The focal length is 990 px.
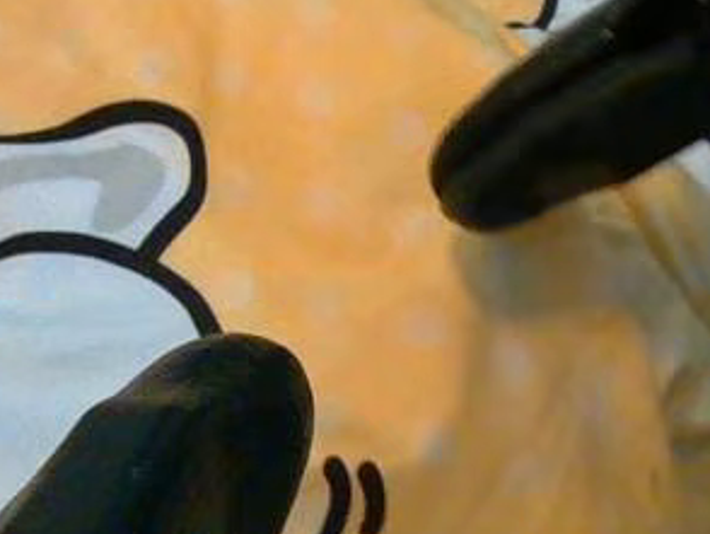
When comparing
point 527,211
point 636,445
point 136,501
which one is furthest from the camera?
point 636,445

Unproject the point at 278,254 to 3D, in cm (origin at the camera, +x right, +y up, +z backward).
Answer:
(-1.9, 0.3, -25.9)

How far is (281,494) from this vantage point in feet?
0.319

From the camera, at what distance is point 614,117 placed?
19.5 centimetres

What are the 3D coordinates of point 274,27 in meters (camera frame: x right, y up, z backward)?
(-0.021, 0.065, -0.277)

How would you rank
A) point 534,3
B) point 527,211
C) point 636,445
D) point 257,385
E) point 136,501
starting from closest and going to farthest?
1. point 136,501
2. point 257,385
3. point 527,211
4. point 636,445
5. point 534,3

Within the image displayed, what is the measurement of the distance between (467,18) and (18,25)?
125 millimetres

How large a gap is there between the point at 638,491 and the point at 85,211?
160 millimetres

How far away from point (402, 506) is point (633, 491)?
64 millimetres

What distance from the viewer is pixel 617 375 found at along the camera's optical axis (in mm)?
252

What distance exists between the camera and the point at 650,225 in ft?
0.932

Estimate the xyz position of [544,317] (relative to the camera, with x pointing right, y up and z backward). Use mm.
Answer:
(47, -13, -239)

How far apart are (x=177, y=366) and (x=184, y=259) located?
173 millimetres

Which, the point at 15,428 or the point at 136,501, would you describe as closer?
the point at 136,501

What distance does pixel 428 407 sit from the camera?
0.234 metres

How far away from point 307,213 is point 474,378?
6.3 centimetres

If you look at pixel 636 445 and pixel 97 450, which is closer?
pixel 97 450

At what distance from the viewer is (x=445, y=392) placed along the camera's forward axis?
233mm

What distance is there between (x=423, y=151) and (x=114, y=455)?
18.7 cm

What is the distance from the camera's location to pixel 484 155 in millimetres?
208

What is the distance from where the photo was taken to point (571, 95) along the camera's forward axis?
7.93 inches

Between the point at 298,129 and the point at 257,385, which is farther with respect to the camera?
the point at 298,129

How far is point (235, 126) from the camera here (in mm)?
273
